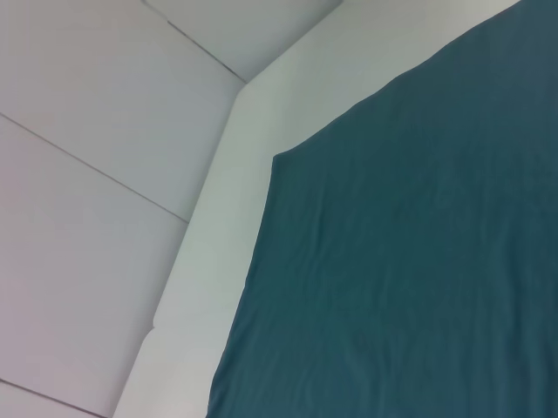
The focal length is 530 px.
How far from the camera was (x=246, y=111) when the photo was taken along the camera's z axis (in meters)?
1.096

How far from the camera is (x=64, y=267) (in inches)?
34.88

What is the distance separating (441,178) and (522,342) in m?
0.194

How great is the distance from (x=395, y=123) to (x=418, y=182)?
118 millimetres

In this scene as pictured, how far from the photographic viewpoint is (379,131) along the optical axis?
2.109ft

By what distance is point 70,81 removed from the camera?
0.976 metres

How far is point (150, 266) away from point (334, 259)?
0.498 metres

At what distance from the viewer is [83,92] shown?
0.985m

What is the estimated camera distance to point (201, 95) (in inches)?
45.10

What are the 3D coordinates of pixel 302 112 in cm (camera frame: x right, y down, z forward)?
(2.9, -16.2, 86.7)

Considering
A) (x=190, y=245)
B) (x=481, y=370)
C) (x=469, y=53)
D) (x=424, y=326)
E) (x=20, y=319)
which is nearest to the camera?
(x=481, y=370)

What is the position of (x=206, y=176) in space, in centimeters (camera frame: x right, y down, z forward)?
(-16.2, -7.2, 109.6)

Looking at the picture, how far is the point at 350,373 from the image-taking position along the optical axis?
47.0cm

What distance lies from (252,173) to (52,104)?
1.247 ft

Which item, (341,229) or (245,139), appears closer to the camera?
(341,229)

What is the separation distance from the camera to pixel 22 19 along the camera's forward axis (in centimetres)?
95.1

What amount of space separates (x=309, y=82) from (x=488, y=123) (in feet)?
1.508

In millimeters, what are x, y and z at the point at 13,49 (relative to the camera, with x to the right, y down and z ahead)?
(-472, -283, 930)

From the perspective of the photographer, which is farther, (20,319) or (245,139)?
(245,139)

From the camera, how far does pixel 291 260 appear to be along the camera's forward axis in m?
0.650

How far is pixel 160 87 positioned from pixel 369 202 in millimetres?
659

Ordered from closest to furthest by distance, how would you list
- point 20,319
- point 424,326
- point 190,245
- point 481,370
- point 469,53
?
point 481,370, point 424,326, point 469,53, point 20,319, point 190,245
